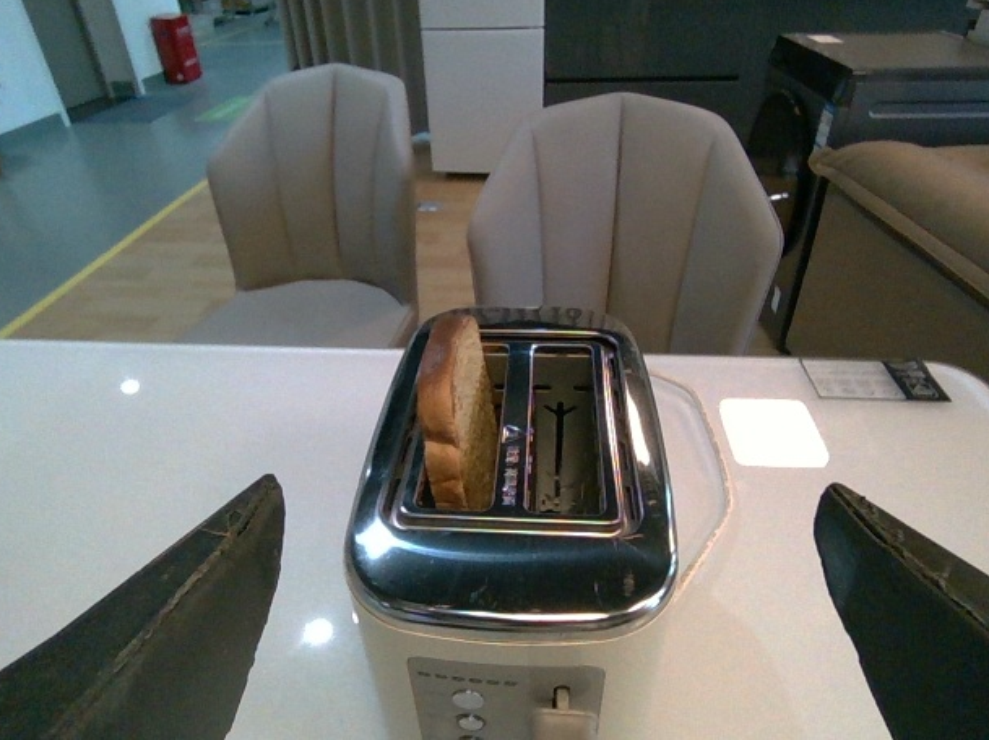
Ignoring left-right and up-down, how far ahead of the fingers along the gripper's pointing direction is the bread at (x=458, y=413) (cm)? 19.7 centimetres
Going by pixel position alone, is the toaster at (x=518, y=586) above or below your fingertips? below
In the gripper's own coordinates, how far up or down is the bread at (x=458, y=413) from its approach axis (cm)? down: 12.0 centimetres
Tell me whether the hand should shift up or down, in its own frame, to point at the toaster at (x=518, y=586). down
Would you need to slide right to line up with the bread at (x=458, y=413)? no
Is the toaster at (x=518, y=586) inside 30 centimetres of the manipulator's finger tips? yes
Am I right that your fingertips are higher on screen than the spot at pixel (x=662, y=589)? yes
